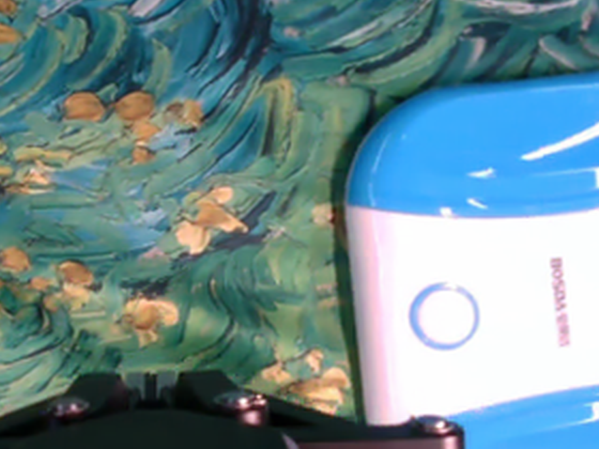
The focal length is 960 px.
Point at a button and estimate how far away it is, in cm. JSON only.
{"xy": [441, 308], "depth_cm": 38.0}
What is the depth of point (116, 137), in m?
0.389
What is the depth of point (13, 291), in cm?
38.3
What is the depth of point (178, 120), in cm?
39.4
